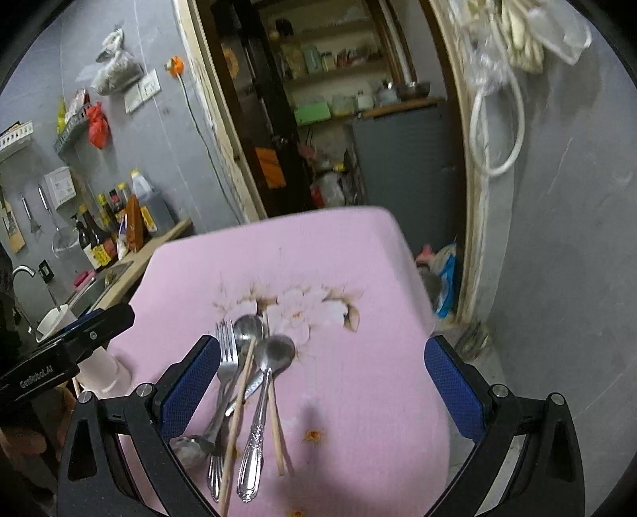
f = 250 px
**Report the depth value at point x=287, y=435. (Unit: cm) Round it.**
15

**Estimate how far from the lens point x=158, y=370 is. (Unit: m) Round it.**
0.24

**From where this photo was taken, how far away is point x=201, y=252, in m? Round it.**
0.43

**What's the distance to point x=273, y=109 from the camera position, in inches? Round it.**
49

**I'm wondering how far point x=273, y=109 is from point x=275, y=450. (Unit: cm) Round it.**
158

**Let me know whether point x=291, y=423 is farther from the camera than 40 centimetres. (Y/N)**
N

